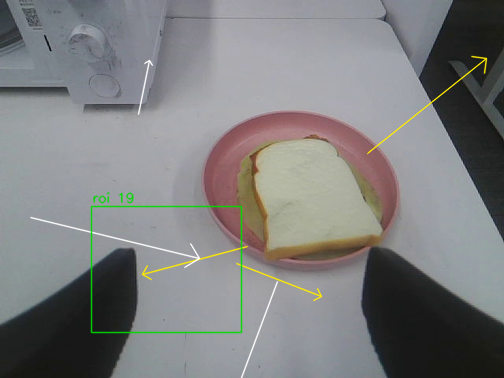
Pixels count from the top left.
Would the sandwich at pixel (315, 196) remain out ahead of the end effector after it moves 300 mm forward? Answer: no
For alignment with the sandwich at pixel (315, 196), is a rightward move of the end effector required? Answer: yes
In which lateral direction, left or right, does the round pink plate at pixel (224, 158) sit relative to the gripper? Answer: Left.
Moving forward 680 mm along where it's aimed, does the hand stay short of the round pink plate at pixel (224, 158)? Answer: no
